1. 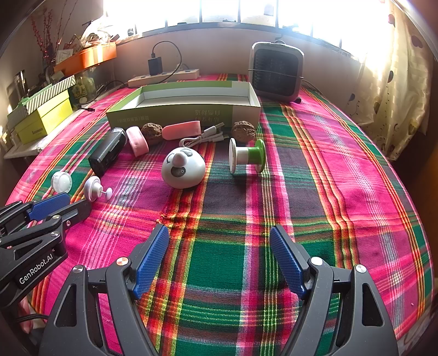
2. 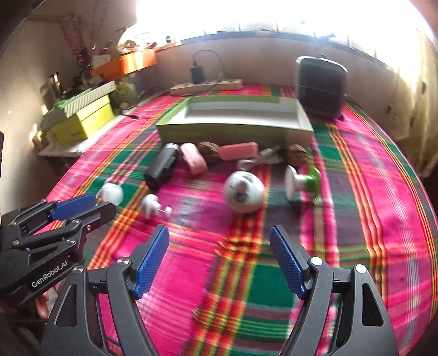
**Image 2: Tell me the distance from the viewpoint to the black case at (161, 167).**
19.0 cm

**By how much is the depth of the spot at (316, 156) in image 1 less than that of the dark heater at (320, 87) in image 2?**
6.5 cm

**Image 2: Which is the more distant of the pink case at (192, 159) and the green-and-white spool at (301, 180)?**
The pink case

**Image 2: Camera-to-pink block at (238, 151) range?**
20.0 cm

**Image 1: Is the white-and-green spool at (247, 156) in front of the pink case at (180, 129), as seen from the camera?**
Yes

